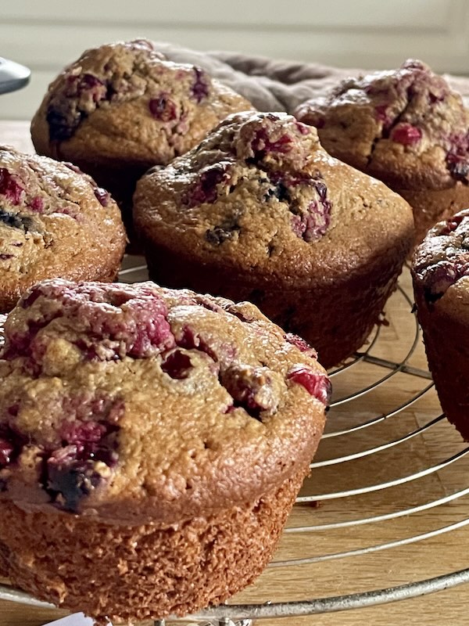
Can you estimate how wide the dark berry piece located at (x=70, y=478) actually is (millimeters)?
12
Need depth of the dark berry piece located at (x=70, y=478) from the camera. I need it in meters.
0.272
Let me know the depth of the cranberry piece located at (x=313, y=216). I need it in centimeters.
36.7
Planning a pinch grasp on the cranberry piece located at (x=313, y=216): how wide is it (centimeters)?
1.1
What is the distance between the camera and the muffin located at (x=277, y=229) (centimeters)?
36.3
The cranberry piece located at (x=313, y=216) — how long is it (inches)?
0.6
